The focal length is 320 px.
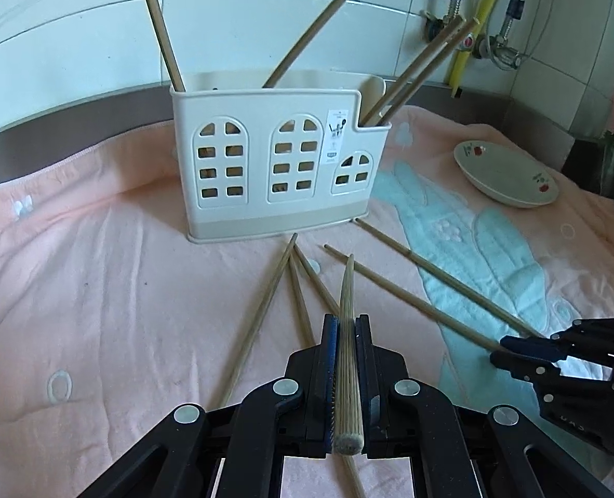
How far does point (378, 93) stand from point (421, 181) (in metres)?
0.174

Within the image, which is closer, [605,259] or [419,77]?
[419,77]

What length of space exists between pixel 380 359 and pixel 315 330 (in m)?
0.145

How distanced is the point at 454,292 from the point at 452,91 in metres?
0.369

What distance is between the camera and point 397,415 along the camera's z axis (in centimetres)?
7.1

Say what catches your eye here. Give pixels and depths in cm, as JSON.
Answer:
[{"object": "chopstick", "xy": [345, 349], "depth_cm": 9.9}, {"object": "caddy", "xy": [272, 157], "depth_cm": 25.1}, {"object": "towel", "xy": [85, 298], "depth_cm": 22.5}]

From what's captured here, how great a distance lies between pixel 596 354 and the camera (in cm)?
15.7

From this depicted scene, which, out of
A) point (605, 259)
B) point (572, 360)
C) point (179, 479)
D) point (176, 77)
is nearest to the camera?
point (179, 479)

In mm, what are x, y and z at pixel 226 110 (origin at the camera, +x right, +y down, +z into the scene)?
(-61, -99, 211)

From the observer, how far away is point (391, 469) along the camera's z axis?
159mm

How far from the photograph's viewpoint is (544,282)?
284mm

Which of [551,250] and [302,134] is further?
[551,250]

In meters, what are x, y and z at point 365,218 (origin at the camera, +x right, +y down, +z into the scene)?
(0.063, -0.033, 0.340)

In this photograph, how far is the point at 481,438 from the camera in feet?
0.192

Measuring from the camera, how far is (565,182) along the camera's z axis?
1.284 feet

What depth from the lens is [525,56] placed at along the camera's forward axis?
455 millimetres

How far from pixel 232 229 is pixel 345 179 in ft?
0.377

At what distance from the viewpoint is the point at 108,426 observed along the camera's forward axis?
0.157 meters
